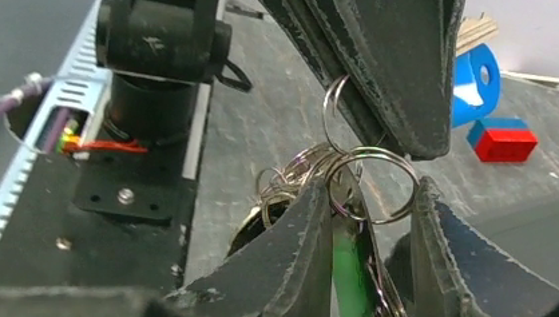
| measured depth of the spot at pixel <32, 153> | 18.4 in |
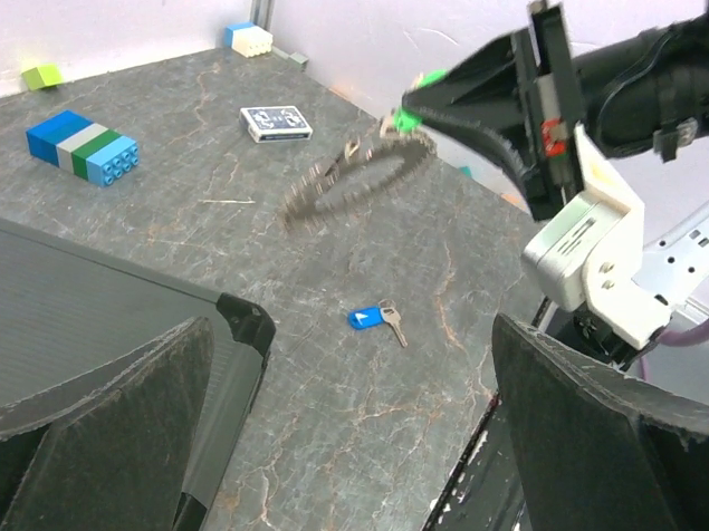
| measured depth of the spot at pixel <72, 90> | 26.1 in |
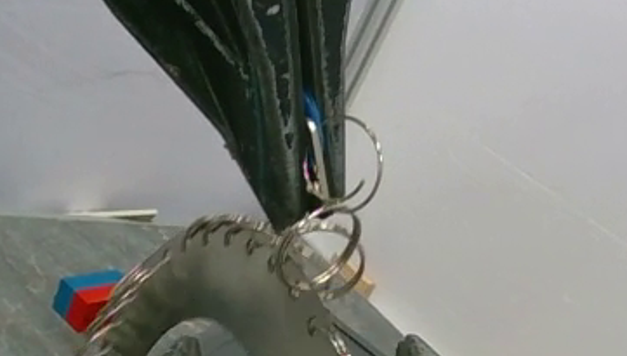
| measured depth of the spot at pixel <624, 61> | 30.9 in |
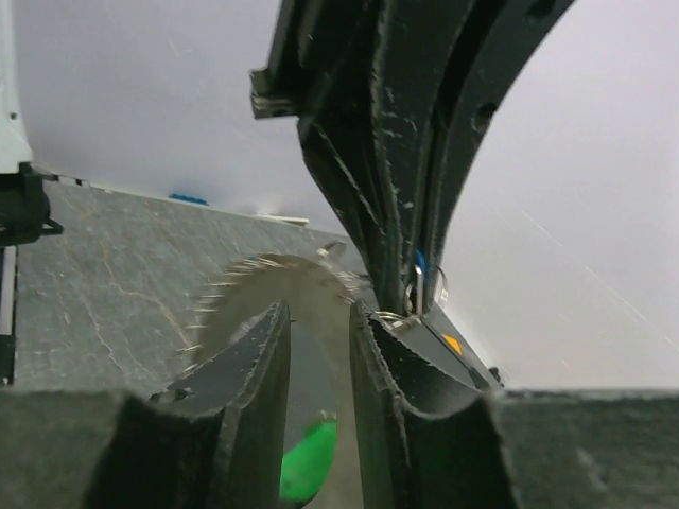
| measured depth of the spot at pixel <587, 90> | 30.5 in |
